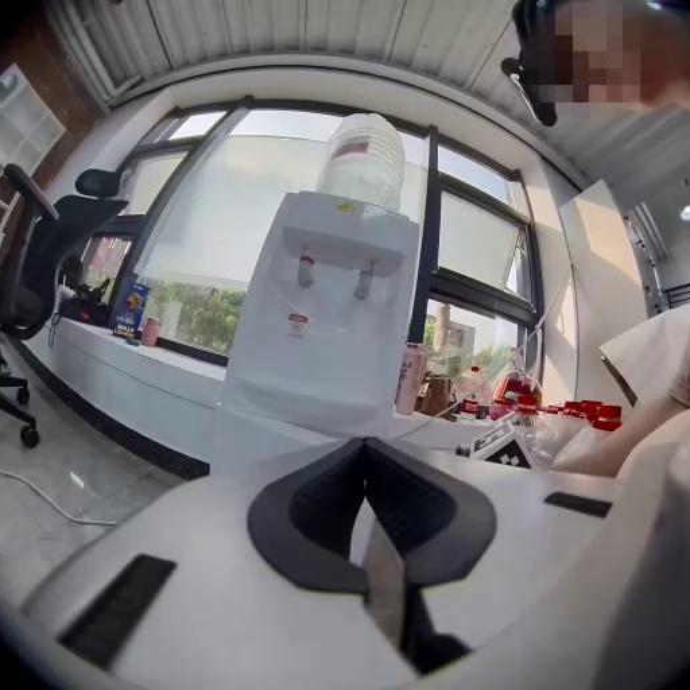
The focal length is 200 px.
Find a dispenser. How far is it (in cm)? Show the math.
Location: (324, 310)
Opposite edges: (244, 298), (406, 328)
Apparent size = sqrt((406 - 244)^2 + (328 - 298)^2) = 165 px
Real size ≈ 30.0 cm
Distance = focal length * real size / apparent size = 200 * 30.0 / 165 = 36.4 cm
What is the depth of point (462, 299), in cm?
106.9
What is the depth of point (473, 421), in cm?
73.6
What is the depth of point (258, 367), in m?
0.325
